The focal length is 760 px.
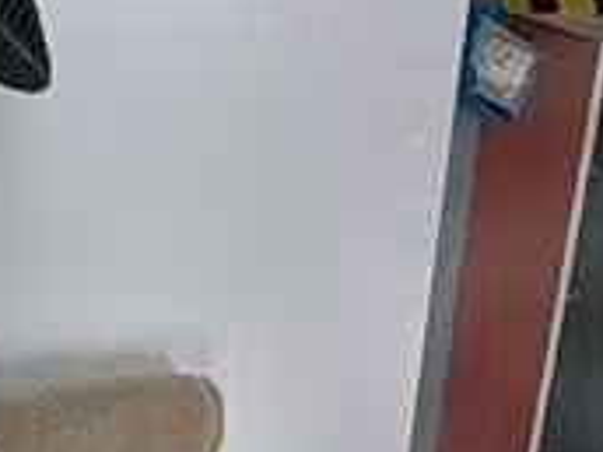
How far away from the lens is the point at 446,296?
7.525 feet

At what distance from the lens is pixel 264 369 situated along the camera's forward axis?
1.356 feet

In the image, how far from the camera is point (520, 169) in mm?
2527

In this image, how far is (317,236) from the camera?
428 mm

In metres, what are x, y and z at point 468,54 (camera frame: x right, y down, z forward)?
(0.431, -0.440, 1.972)

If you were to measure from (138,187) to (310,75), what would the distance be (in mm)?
118

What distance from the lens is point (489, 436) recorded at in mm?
2752

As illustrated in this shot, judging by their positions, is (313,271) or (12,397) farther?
(313,271)

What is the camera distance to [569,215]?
293.0 centimetres

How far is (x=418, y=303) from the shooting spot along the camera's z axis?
52.4cm

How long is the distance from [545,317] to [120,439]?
9.339 feet

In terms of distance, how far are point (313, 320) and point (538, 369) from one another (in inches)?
109.17

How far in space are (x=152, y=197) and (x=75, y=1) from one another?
3.33 inches

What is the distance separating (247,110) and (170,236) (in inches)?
2.82

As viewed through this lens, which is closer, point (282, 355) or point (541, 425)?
point (282, 355)

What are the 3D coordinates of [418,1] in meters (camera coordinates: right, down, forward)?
(0.071, -0.133, 0.459)

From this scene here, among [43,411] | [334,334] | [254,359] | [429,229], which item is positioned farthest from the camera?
[429,229]

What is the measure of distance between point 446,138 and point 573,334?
2981 mm

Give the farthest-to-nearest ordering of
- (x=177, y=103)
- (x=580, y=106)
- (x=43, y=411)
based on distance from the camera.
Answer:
(x=580, y=106)
(x=177, y=103)
(x=43, y=411)

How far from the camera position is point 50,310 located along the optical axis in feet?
1.01

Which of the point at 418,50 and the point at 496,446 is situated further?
the point at 496,446

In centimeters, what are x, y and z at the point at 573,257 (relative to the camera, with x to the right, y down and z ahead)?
(111.0, 12.9, 303.0)

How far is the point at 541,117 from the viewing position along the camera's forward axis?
8.437 ft
